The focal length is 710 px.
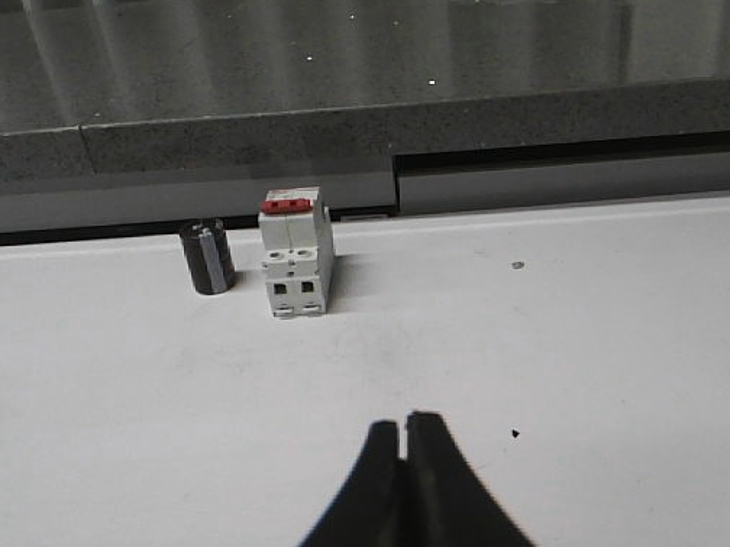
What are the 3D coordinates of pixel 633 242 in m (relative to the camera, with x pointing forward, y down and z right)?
(0.497, -0.022, 0.190)

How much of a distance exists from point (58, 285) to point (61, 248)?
0.065 metres

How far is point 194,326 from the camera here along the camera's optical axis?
18.50 inches

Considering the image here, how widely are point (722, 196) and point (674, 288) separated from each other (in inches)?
5.82

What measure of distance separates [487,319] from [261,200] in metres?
0.228

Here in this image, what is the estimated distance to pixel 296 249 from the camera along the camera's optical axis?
455mm

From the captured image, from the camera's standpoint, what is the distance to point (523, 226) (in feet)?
1.761

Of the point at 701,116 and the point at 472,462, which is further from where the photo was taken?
the point at 701,116

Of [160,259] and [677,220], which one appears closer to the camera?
[677,220]

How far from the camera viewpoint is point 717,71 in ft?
1.649

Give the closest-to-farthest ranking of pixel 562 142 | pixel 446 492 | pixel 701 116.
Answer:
pixel 446 492, pixel 701 116, pixel 562 142

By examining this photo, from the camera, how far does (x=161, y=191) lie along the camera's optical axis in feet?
1.898

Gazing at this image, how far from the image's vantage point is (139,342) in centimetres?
46.1

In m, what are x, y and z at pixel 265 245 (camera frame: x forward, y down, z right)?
(0.456, -0.018, -0.063)

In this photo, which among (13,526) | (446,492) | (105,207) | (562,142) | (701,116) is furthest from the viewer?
(105,207)

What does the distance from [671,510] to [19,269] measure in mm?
488

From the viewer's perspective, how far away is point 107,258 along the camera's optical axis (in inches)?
22.32

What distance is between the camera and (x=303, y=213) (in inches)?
17.51

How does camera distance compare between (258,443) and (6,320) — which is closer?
(258,443)

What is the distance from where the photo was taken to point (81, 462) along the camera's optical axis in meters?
0.372

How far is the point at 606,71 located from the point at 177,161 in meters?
0.329

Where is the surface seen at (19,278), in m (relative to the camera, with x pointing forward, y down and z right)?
(0.552, 0.004, -0.258)

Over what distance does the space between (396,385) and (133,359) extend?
0.548ft
